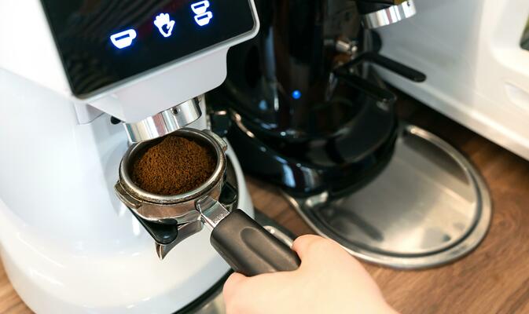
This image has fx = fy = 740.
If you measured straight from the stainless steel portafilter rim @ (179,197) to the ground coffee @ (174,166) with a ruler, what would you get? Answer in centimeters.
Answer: 3.4
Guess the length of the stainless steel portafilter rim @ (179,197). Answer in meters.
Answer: 0.070
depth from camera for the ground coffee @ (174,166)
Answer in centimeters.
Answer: 49.1
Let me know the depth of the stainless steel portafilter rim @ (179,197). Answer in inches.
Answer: 18.3
